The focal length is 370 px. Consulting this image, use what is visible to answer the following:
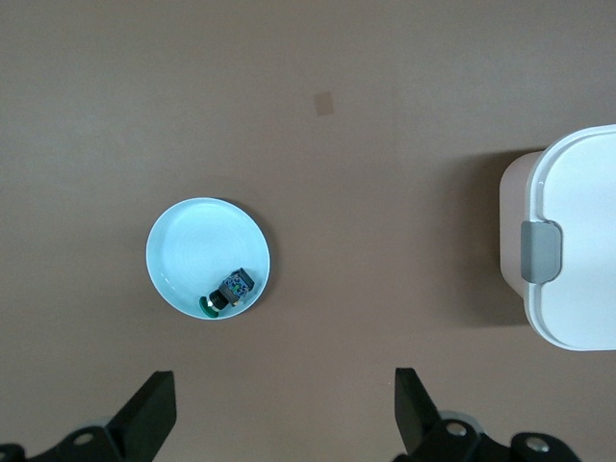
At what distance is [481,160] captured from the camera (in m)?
0.512

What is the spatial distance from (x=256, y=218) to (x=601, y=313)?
16.85 inches

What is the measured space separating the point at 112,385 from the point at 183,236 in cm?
29.4

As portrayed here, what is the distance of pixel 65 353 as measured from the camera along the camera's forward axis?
2.016ft

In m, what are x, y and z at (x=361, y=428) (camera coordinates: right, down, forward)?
(0.082, 0.315, 0.604)

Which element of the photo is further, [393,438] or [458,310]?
[393,438]

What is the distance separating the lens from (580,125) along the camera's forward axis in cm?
49.6

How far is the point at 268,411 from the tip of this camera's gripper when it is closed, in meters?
0.503

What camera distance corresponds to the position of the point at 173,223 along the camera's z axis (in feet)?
1.825

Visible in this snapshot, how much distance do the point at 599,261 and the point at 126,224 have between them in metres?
0.604

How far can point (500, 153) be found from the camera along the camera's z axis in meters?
0.509

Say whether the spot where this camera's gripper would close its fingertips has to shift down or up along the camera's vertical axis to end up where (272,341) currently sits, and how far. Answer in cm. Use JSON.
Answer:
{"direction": "down", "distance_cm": 10.4}

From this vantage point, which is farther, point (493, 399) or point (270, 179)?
point (493, 399)

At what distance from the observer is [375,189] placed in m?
0.530

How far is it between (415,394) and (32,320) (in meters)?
0.694

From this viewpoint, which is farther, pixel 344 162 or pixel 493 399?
pixel 493 399

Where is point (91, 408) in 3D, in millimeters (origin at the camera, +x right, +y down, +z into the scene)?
(-374, 296, 631)

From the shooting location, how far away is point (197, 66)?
51.5 centimetres

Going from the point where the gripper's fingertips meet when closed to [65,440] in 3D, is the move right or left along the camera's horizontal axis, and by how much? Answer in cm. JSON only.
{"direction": "left", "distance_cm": 5.9}

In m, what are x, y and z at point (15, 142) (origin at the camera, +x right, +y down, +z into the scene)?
(-0.441, -0.138, 0.553)

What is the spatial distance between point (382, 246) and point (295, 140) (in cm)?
19.8

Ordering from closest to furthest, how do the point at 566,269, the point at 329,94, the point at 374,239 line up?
the point at 566,269, the point at 329,94, the point at 374,239

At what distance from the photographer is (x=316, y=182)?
0.534 m

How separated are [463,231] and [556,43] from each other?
268mm

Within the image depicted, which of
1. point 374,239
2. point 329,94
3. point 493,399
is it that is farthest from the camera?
point 493,399

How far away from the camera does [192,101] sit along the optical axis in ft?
1.719

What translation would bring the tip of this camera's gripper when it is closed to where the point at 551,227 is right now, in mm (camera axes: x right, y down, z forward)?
(250, -70, 203)
